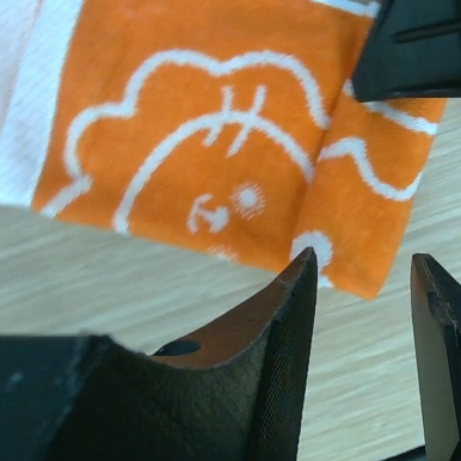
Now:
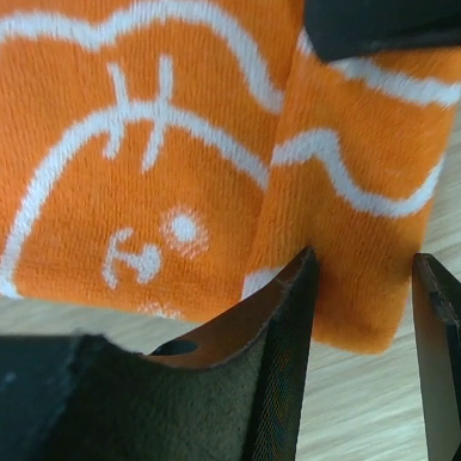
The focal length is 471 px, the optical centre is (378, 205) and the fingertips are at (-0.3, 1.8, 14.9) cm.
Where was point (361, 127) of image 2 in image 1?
[380, 140]
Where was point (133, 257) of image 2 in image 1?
[209, 213]
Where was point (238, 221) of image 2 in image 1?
[286, 196]
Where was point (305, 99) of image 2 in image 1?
[345, 120]
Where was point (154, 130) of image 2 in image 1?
[242, 130]
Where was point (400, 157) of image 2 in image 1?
[402, 162]
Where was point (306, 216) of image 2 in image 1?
[339, 194]
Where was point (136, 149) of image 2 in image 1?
[226, 142]
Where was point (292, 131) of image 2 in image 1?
[336, 138]
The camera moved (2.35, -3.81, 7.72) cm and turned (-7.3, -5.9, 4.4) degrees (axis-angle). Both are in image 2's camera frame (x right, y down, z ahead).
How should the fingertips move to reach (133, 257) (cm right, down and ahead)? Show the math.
Match in image 1: (209, 213)
Lens distortion: small
Corrected for the turn = (209, 213) rotated by (7.3, 5.9, -4.4) degrees = (260, 164)
Disparity in x = 260 − 133 = 127 px
Pixels from centre = 260 − 378 = -118 px
Depth = (focal length × move right − pixels from centre × move ahead) ÷ disparity = (471 × 2.35 − (-118) × 7.72) ÷ 127 = (1106.85 − (-910.96)) ÷ 127 = 2017.81 ÷ 127 = 15.9 cm
Right of the camera = (x − centre x) × depth ÷ focal length = (133 − 378) × 15.9 ÷ 471 = -8.3 cm
Down from the camera = (y − centre y) × depth ÷ focal length = (257 − 205) × 15.9 ÷ 471 = 1.8 cm
From the fingertips = (right, down, depth) − fingertips = (-8.3, 1.8, 15.9) − (-0.3, 1.8, 14.9) = (-8.0, 0.0, 1.0) cm
Between the fingers? no
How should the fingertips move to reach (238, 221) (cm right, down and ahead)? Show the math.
Match in image 1: (286, 196)
Lens distortion: small
Corrected for the turn = (286, 196) rotated by (7.3, 5.9, -4.4) degrees = (332, 141)
Disparity in x = 332 − 238 = 94 px
Pixels from centre = 332 − 378 = -46 px
Depth = (focal length × move right − pixels from centre × move ahead) ÷ disparity = (471 × 2.35 − (-46) × 7.72) ÷ 94 = (1106.85 − (-355.12)) ÷ 94 = 1461.97 ÷ 94 = 15.6 cm
Right of the camera = (x − centre x) × depth ÷ focal length = (238 − 378) × 15.6 ÷ 471 = -4.6 cm
Down from the camera = (y − centre y) × depth ÷ focal length = (221 − 205) × 15.6 ÷ 471 = 0.5 cm
From the fingertips = (right, down, depth) − fingertips = (-4.6, 0.5, 15.6) − (-0.3, 1.8, 14.9) = (-4.3, -1.3, 0.7) cm
Between the fingers? maybe
